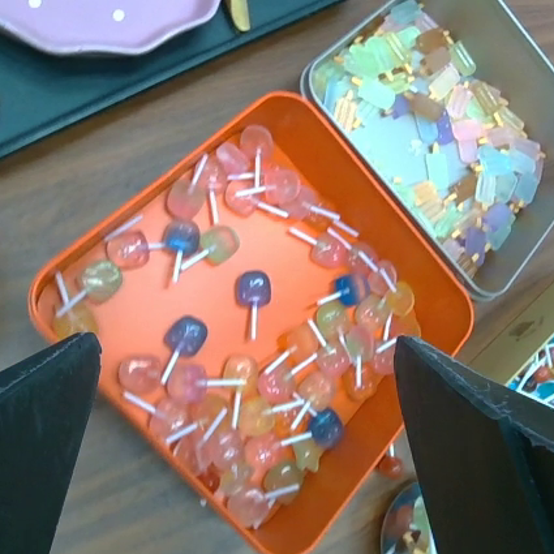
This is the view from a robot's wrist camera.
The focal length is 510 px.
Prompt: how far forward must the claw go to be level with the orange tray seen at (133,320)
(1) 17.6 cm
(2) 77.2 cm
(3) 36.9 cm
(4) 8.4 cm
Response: (4)

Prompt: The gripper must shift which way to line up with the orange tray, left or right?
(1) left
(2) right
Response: (1)

